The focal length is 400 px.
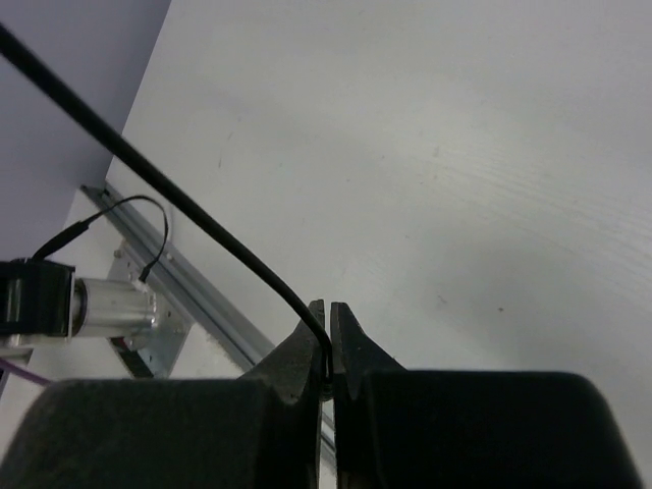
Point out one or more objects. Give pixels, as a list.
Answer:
- cable (204, 218)

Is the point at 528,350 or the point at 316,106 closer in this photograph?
the point at 528,350

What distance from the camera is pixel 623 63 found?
0.232 meters

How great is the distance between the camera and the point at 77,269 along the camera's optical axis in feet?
2.000

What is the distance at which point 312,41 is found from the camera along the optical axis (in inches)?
15.38

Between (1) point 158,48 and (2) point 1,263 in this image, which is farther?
(1) point 158,48

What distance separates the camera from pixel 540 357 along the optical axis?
235 millimetres

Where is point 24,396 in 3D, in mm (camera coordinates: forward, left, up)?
(665, 514, -251)

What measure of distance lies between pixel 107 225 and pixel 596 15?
0.597 m

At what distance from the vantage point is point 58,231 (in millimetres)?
659

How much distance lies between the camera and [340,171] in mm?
346

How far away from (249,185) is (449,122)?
0.698ft

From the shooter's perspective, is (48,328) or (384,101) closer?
(384,101)

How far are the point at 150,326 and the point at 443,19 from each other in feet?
1.408

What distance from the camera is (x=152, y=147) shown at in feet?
1.799

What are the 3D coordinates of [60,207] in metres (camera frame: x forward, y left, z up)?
(0.644, 0.439, 0.065)

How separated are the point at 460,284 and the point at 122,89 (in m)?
0.606

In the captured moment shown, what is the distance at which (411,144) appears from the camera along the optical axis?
0.308 m
